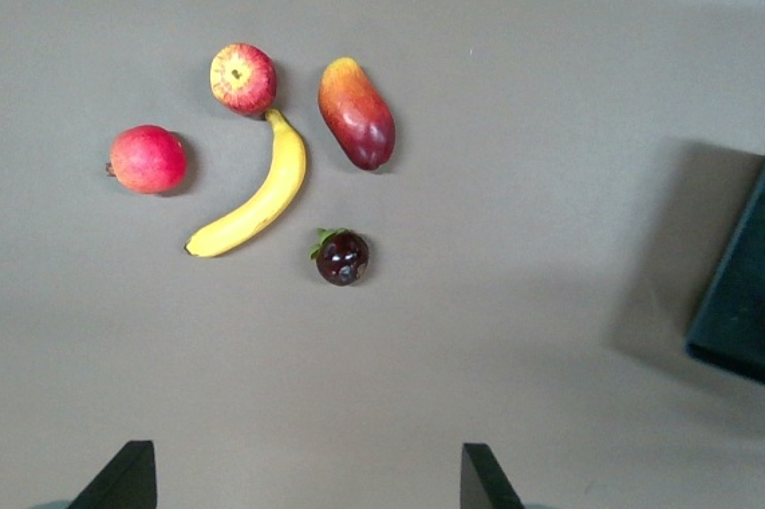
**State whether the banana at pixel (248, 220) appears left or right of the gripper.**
Left.

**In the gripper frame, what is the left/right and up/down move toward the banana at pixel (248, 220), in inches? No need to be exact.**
4 in left and 3 in up.

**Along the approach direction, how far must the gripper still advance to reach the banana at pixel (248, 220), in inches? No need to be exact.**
17 in.

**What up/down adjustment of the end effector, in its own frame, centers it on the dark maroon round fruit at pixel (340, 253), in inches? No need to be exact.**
2 in up.

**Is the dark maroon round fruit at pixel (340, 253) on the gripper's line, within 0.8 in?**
No.

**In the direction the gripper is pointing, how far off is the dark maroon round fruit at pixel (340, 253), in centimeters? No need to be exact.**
40 cm.

